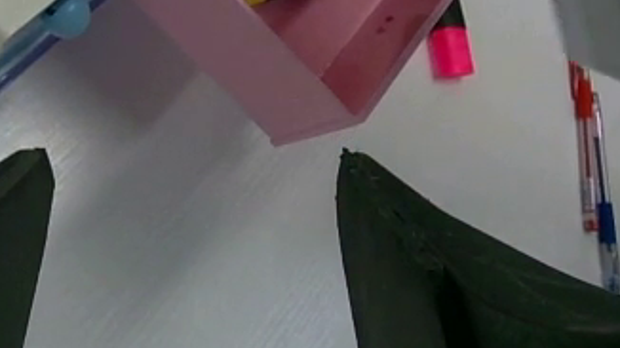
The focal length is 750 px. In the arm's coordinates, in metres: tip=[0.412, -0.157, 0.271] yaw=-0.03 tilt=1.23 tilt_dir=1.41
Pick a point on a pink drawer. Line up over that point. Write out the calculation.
Pink drawer: pixel (337, 48)
Where the gripper would land: (28, 273)
Error right in the image ≈ 0.137 m
Error up in the image ≈ 0.109 m
Image right, in the arm's axes = (cos(yaw), sin(yaw)) = (cos(-0.03), sin(-0.03)) = (1.000, -0.030)
Image up, in the arm's axes = (-sin(yaw), cos(yaw)) = (0.030, 1.000)
Move = error right × image right + error up × image up = 0.137 × (1.000, -0.030) + 0.109 × (0.030, 1.000) = (0.140, 0.105) m
Goal = tip + move = (0.412, -0.157) + (0.140, 0.105) = (0.552, -0.052) m
Distance to move = √(0.140² + 0.105²) = 0.175 m
Lined up already (within 0.02 m)? 0.175 ≥ 0.02, so no
